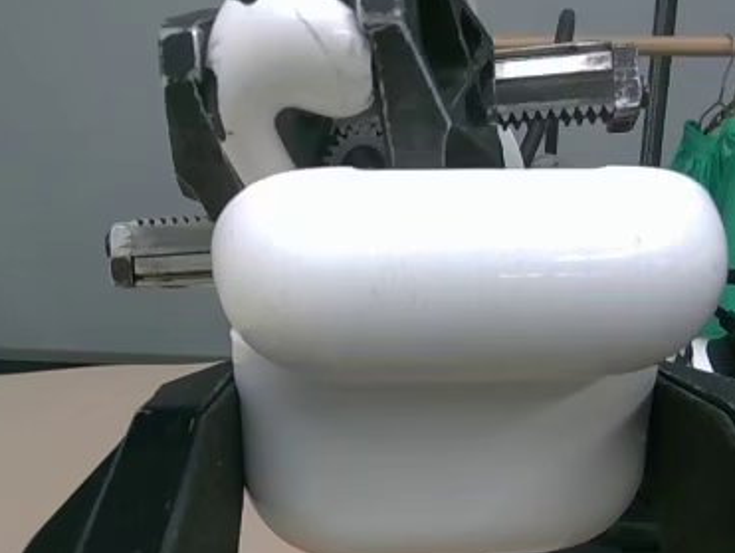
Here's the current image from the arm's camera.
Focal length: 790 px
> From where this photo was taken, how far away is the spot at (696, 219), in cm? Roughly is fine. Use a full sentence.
Seen from the camera, the spot at (696, 219) lies at a depth of 8 cm.
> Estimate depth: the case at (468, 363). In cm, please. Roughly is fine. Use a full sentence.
The case at (468, 363) appears at a camera distance of 8 cm.
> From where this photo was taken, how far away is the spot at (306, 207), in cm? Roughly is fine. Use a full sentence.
From the lens, the spot at (306, 207) is about 8 cm away.
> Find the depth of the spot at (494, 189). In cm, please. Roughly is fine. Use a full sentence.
The spot at (494, 189) is at a depth of 8 cm.
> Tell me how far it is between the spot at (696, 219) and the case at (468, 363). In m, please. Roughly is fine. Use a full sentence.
The direct distance between the spot at (696, 219) and the case at (468, 363) works out to 0.03 m.
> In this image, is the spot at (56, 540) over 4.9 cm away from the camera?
yes
